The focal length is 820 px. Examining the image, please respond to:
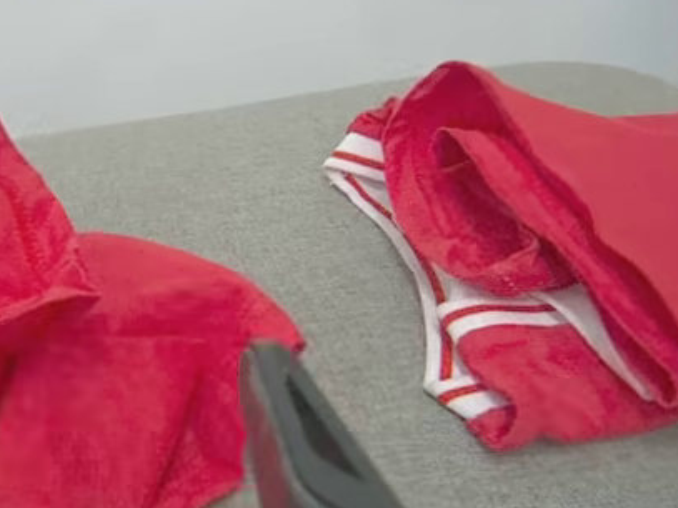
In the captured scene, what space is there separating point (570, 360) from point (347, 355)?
64 millimetres

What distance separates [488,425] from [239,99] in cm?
47.9

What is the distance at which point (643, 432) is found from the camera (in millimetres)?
254

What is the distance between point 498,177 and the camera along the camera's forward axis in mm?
286

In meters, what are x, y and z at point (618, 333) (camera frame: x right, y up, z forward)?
(0.075, -0.023, 0.253)

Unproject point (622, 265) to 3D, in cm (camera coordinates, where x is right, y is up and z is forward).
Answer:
(7.6, -0.4, 25.6)

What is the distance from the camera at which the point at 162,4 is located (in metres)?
0.623

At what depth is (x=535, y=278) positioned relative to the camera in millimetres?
270

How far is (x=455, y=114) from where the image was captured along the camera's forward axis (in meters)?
0.321

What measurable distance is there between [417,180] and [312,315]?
6.3cm

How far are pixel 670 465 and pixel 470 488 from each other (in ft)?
0.177

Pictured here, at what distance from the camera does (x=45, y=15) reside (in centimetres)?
59.7

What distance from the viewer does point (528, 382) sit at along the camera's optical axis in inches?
9.82

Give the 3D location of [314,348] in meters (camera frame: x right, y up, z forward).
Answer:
(-0.008, -0.031, 0.275)

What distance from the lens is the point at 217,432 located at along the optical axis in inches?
9.09

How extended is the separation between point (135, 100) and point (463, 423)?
1.550ft

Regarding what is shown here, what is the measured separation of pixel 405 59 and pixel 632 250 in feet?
1.537

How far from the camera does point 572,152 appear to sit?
294 mm
